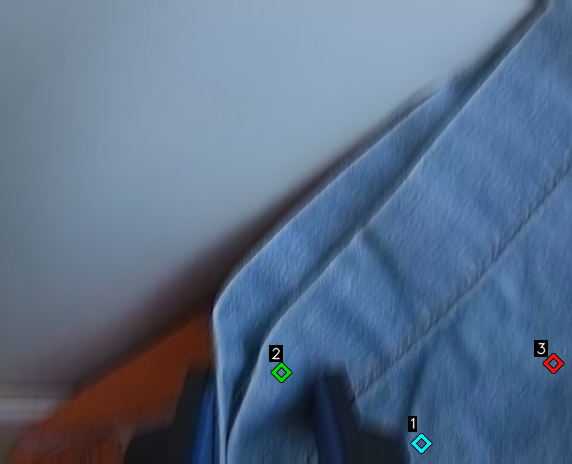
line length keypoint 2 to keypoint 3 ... 65 millimetres
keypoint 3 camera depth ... 115 millimetres
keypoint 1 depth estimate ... 117 millimetres
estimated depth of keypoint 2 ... 121 millimetres
